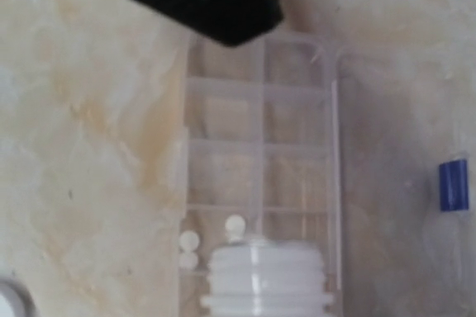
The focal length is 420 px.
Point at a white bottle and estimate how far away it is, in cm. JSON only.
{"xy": [267, 303], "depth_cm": 8.0}
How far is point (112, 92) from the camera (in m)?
0.173
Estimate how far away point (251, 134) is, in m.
0.186
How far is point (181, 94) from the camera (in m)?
0.181
